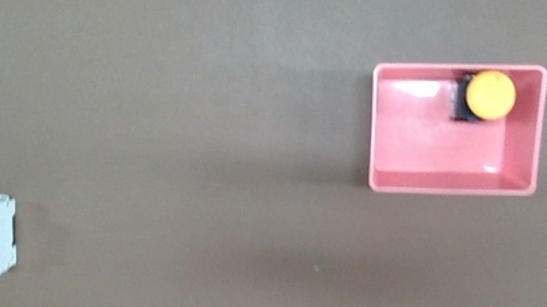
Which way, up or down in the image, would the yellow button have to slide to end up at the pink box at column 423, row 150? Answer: down
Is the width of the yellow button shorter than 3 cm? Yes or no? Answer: no
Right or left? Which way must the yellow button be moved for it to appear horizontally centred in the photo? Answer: left
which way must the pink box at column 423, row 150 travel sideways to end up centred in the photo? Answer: left
